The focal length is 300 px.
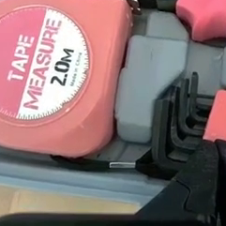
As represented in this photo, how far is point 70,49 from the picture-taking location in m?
0.11

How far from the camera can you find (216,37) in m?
0.11

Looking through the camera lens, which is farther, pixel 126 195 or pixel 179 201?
pixel 126 195

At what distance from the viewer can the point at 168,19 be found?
0.11m

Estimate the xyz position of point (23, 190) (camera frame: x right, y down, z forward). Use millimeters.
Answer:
(-34, 30, 130)

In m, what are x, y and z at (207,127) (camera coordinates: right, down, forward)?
(0.031, 0.005, 0.098)

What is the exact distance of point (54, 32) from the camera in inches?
4.26

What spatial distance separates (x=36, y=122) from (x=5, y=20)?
37 millimetres

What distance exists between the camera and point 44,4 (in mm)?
111

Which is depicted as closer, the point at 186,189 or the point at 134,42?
the point at 186,189

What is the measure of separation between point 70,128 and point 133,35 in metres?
0.04

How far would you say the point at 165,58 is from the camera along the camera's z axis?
4.13 inches

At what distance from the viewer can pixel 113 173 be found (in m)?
0.11

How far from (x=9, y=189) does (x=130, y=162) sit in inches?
2.06

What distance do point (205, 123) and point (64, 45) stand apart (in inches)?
2.15

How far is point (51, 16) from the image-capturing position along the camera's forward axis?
0.11 metres

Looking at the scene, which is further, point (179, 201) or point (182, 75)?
point (182, 75)

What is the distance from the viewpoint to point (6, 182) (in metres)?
0.11

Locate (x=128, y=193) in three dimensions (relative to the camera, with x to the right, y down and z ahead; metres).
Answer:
(0.005, 0.027, 0.103)

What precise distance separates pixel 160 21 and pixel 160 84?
2.5 cm

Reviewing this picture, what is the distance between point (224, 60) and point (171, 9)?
28mm
